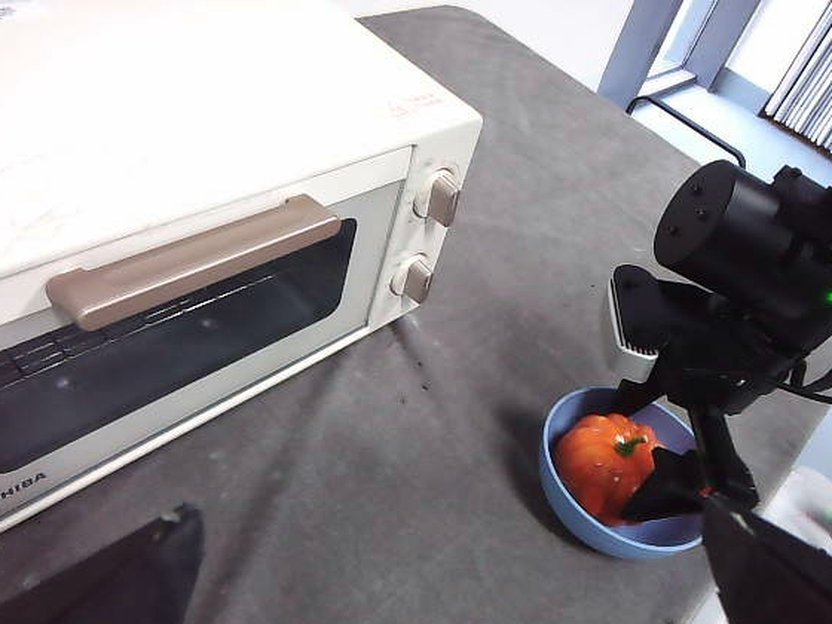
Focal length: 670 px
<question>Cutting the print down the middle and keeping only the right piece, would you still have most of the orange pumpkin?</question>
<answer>Yes.</answer>
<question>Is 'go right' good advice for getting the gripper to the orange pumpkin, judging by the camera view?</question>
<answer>Yes.</answer>
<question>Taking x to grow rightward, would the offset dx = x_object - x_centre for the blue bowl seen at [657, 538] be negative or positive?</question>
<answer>Positive.</answer>
